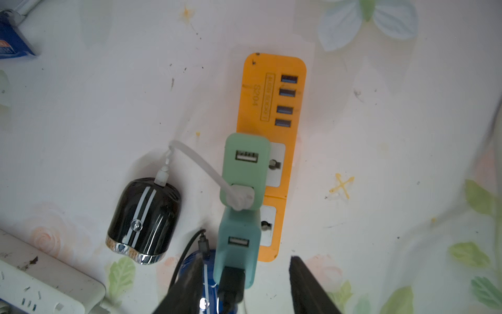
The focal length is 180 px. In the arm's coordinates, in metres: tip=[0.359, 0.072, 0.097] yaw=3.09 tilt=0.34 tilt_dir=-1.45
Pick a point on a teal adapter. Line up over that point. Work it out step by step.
Teal adapter: pixel (239, 234)
Going straight down, the gripper lands at: (248, 252)
Gap right in the image: about -0.006 m
Gap up in the image: about 0.010 m
Image right, in the arm's axes = (cos(yaw), sin(yaw)) = (cos(3.09), sin(3.09)) = (-0.999, 0.052)
Image up, in the arm's axes = (-sin(yaw), cos(yaw)) = (-0.052, -0.999)
Move = gap right * image right + gap up * image up = -0.006 * (-0.999, 0.052) + 0.010 * (-0.052, -0.999) = (0.005, -0.010) m
Goal = tip + move = (0.359, 0.072) + (0.005, -0.010) = (0.364, 0.062) m
Distance to move = sqrt(0.005^2 + (-0.010)^2) = 0.011 m
Lined up before moving (within 0.02 m)? 0.011 < 0.02, so yes
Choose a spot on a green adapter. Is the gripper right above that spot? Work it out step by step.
Green adapter: pixel (246, 168)
Going straight down, the gripper lands at: (248, 252)
Gap right in the image: about -0.003 m
Gap up in the image: about 0.044 m
Image right, in the arm's axes = (cos(yaw), sin(yaw)) = (cos(3.09), sin(3.09)) = (-0.999, 0.052)
Image up, in the arm's axes = (-sin(yaw), cos(yaw)) = (-0.052, -0.999)
Move = gap right * image right + gap up * image up = -0.003 * (-0.999, 0.052) + 0.044 * (-0.052, -0.999) = (0.001, -0.044) m
Goal = tip + move = (0.359, 0.072) + (0.001, -0.044) = (0.360, 0.028) m
Distance to move = sqrt(0.001^2 + (-0.044)^2) = 0.044 m
Lined up (within 0.02 m)? 0.044 >= 0.02, so no
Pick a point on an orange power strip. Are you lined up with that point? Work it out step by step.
Orange power strip: pixel (269, 94)
Going straight down, the gripper lands at: (248, 252)
Gap right in the image: about 0.013 m
Gap up in the image: about 0.096 m
Image right, in the arm's axes = (cos(yaw), sin(yaw)) = (cos(3.09), sin(3.09)) = (-0.999, 0.052)
Image up, in the arm's axes = (-sin(yaw), cos(yaw)) = (-0.052, -0.999)
Move = gap right * image right + gap up * image up = 0.013 * (-0.999, 0.052) + 0.096 * (-0.052, -0.999) = (-0.018, -0.095) m
Goal = tip + move = (0.359, 0.072) + (-0.018, -0.095) = (0.341, -0.023) m
Distance to move = sqrt((-0.018)^2 + (-0.095)^2) = 0.097 m
Lined up (within 0.02 m)? 0.097 >= 0.02, so no
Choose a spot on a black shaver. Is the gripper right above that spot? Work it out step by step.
Black shaver: pixel (143, 220)
Going straight down, the gripper lands at: (248, 252)
Gap right in the image: about -0.099 m
Gap up in the image: about -0.007 m (measured parallel to the ground, though from here the point appears above the landing spot)
Image right, in the arm's axes = (cos(yaw), sin(yaw)) = (cos(3.09), sin(3.09)) = (-0.999, 0.052)
Image up, in the arm's axes = (-sin(yaw), cos(yaw)) = (-0.052, -0.999)
Move = gap right * image right + gap up * image up = -0.099 * (-0.999, 0.052) + (-0.007) * (-0.052, -0.999) = (0.099, 0.002) m
Goal = tip + move = (0.359, 0.072) + (0.099, 0.002) = (0.458, 0.074) m
Distance to move = sqrt(0.099^2 + 0.002^2) = 0.099 m
Lined up (within 0.02 m)? 0.099 >= 0.02, so no
